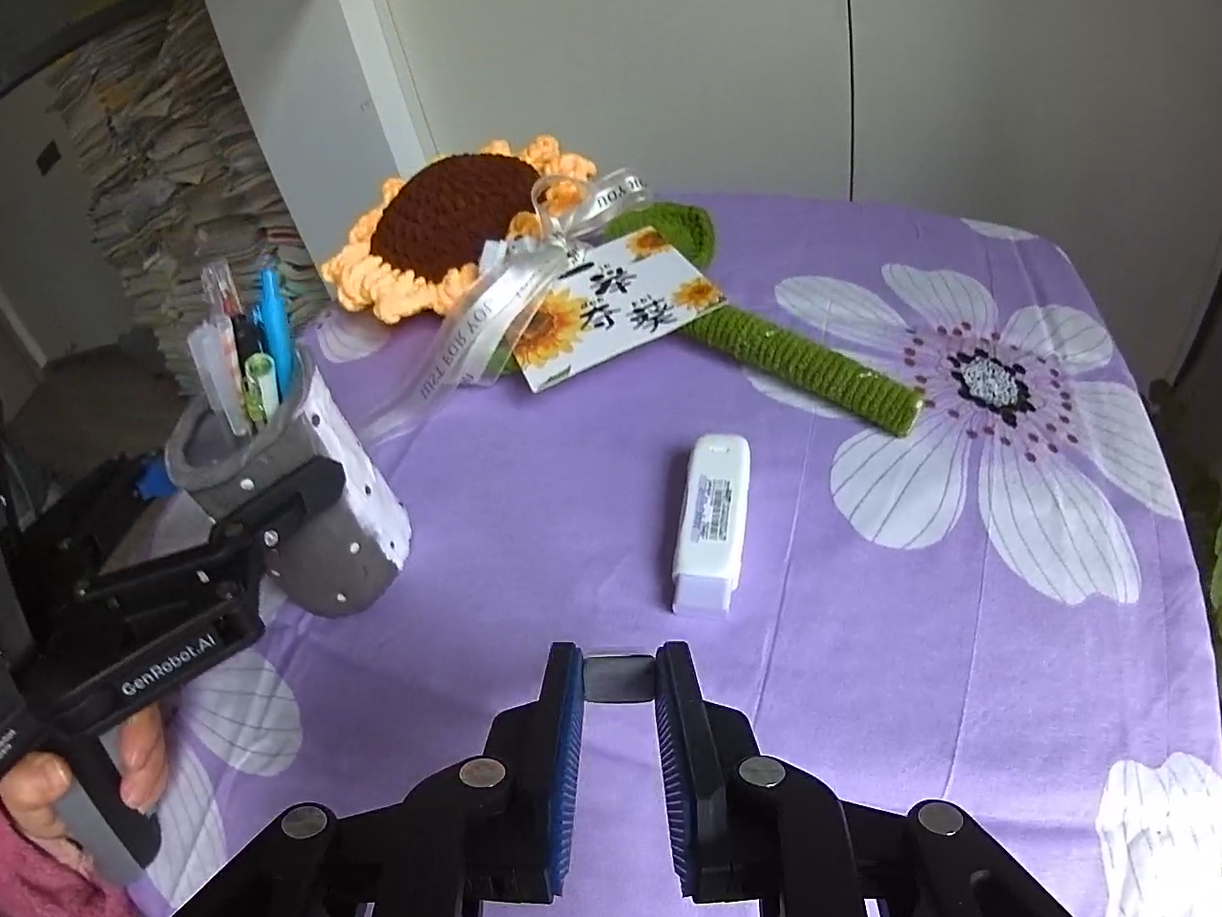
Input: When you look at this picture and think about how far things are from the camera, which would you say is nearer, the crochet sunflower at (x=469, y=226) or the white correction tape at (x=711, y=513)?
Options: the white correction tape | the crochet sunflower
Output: the white correction tape
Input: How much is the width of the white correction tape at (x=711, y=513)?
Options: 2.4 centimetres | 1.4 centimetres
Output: 2.4 centimetres
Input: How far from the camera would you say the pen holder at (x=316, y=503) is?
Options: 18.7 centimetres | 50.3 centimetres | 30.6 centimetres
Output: 18.7 centimetres
